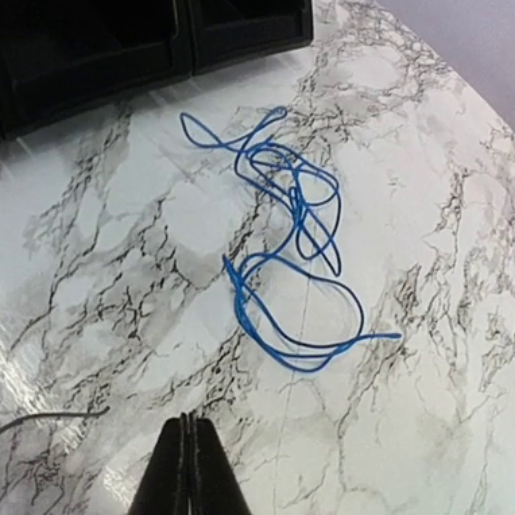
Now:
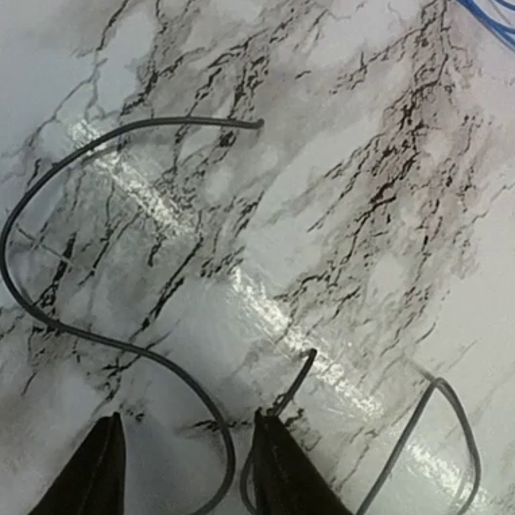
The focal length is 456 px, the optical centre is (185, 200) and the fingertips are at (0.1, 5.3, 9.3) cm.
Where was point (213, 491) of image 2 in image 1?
out of view
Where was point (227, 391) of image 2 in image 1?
out of view
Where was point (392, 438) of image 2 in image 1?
out of view
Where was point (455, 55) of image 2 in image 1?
[239, 377]
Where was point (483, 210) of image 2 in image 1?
[247, 477]
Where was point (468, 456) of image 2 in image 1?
out of view
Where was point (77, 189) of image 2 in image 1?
out of view
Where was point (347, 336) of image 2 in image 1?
out of view
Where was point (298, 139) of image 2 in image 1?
[125, 437]
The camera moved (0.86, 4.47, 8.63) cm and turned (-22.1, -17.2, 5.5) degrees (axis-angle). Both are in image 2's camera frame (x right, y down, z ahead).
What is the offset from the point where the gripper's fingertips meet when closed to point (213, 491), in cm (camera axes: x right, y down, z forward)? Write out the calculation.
In image 1: out of view, so can't triangulate
Depth: about 10.7 cm
Right of the camera: about 0.8 cm
Down from the camera: about 7.9 cm
Offset = (right, down, depth) - fingertips = (0.8, 7.9, 10.7) - (0.1, 5.3, 9.3) = (0.7, 2.6, 1.4) cm
Is that point where the fingertips would close? no
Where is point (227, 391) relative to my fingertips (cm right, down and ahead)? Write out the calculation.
In image 1: out of view, so can't triangulate
Depth: about 11.1 cm
Right of the camera: about 1.1 cm
Down from the camera: about 5.0 cm
Offset = (right, down, depth) - fingertips = (1.1, 5.0, 11.1) - (0.1, 5.3, 9.3) = (1.0, -0.3, 1.8) cm
Is that point where the fingertips would close? no
